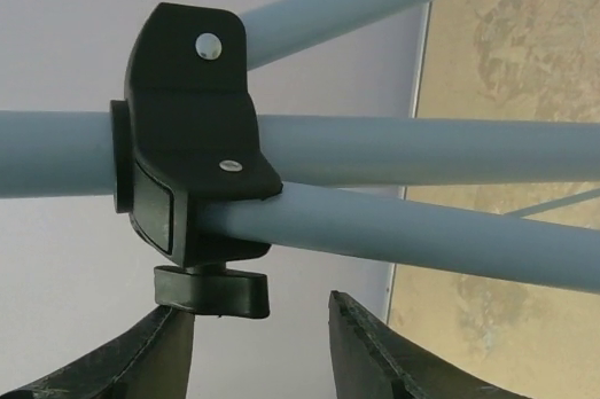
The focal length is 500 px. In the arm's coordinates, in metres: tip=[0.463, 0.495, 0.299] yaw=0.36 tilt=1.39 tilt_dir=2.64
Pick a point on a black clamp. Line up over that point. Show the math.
Black clamp: pixel (192, 162)
Spot straight below the gripper: right of the picture
Gap right in the picture ≈ 0.039 m, ignoring height (the point only appears left of the landing spot because of the viewpoint)
Gap up in the picture ≈ 0.041 m
Picture right, in the arm's axes = (cos(yaw), sin(yaw)) = (cos(0.36), sin(0.36)) = (0.936, 0.352)
Picture up, in the arm's axes = (-sin(yaw), cos(yaw)) = (-0.352, 0.936)
Move = gap right × picture right + gap up × picture up = 0.039 × (0.936, 0.352) + 0.041 × (-0.352, 0.936) = (0.022, 0.052) m
New position = tip + move = (0.463, 0.495) + (0.022, 0.052) = (0.485, 0.547) m
Length of the move = √(0.022² + 0.052²) = 0.056 m
Already lined up (within 0.02 m)? 0.056 ≥ 0.02, so no
